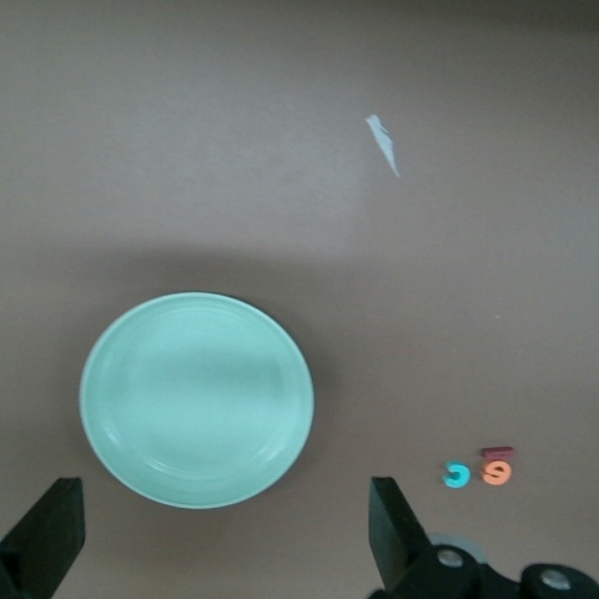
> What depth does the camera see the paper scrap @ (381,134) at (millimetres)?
Around 401 millimetres.
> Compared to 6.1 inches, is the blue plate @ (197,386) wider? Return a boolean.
True
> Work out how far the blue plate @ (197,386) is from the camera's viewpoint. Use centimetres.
Depth: 43 centimetres.
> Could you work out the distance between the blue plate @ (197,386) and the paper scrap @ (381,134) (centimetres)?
Close to 27 centimetres.
